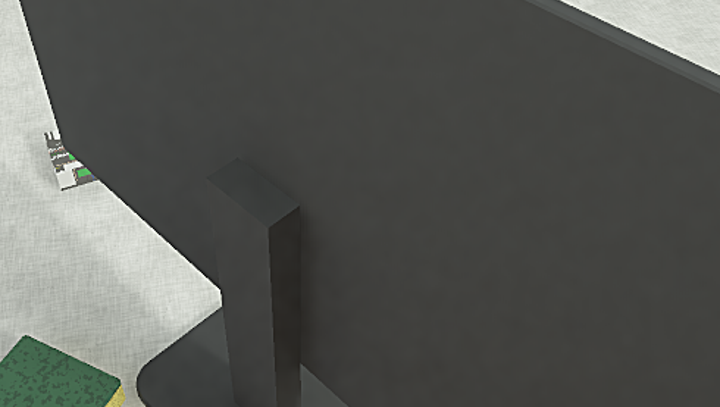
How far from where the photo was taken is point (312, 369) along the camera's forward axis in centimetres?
57.7

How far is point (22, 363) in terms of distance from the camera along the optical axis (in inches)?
25.64

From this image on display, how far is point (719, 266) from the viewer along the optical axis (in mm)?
274

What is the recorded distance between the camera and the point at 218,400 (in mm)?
664

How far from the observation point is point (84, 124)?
648 mm

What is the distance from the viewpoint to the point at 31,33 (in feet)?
2.05

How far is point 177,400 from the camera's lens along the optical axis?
0.66m

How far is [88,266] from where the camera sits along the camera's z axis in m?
0.76

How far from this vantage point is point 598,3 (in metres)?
1.12
